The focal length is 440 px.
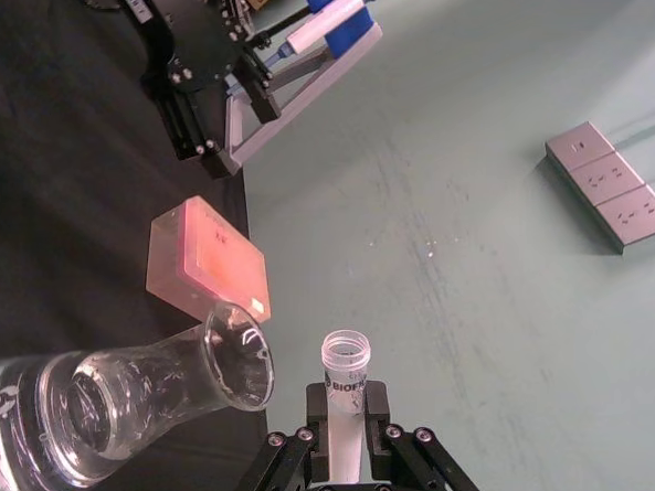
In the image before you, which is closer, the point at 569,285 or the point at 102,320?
the point at 102,320

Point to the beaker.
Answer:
(141, 397)

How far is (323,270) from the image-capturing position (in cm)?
95.0

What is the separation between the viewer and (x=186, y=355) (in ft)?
0.538

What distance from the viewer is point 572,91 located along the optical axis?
0.890 metres

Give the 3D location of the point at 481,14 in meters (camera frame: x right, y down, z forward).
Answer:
(0.395, -0.595, 1.109)

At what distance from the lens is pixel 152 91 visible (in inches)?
10.06

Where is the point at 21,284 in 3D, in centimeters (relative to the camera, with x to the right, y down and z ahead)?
(-18.6, 2.4, 26.2)

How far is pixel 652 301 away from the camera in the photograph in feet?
2.159

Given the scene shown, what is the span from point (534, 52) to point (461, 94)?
181 millimetres

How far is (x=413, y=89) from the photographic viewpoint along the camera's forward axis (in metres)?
1.084

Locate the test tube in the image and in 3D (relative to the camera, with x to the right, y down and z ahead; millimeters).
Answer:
(346, 402), at (6, 54, 150)

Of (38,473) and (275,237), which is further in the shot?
(275,237)

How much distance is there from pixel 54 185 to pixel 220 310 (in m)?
0.222

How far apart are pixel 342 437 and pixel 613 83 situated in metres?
0.982

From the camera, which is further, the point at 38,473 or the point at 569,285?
the point at 569,285

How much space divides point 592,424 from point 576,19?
34.10 inches

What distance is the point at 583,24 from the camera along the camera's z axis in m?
0.956

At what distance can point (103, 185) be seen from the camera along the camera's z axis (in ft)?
1.196
